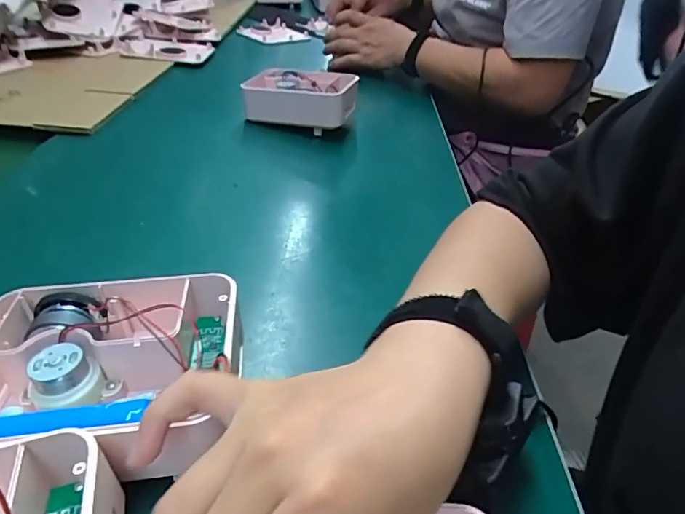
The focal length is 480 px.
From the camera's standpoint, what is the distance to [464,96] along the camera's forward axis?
2.505 feet

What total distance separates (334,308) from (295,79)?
366 millimetres

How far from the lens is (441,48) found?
2.362 feet

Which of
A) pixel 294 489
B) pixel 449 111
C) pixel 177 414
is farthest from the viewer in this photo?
pixel 449 111

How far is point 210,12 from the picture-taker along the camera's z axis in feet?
3.399

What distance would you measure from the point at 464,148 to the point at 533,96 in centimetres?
16.1

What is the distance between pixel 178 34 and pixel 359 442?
2.838ft

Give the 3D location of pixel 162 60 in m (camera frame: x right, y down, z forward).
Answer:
(-0.281, -0.308, 0.751)

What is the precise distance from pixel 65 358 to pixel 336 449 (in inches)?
6.12

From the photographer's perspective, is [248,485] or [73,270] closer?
[248,485]

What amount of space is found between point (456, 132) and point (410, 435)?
716 millimetres

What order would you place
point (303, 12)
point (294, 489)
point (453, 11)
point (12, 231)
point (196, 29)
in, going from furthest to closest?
point (303, 12) → point (196, 29) → point (453, 11) → point (12, 231) → point (294, 489)

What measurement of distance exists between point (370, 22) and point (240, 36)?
1.043 feet

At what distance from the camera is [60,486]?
0.194 m

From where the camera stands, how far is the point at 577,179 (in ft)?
0.871

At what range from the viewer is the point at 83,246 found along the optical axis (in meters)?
0.614

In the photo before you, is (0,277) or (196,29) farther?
(196,29)

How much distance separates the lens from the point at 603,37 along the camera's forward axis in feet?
2.267

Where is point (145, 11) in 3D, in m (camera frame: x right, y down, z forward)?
(-0.364, -0.455, 0.891)

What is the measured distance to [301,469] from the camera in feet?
0.459

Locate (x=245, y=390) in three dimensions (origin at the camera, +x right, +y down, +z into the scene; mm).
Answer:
(-36, 50, 179)

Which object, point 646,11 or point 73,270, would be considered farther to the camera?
point 646,11

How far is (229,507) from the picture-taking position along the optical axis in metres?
0.146
